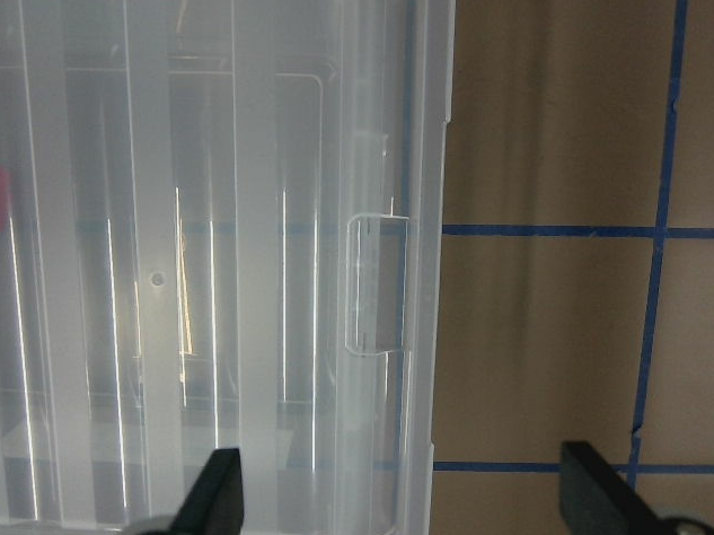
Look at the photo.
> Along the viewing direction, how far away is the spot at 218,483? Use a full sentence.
The picture puts the spot at 218,483 at a depth of 12.5 centimeters.
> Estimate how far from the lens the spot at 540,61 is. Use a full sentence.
The spot at 540,61 has a depth from the camera of 45.7 centimeters.
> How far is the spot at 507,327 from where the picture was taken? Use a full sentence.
The camera sees the spot at 507,327 at a depth of 49.9 centimeters.
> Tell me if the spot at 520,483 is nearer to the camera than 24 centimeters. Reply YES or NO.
NO
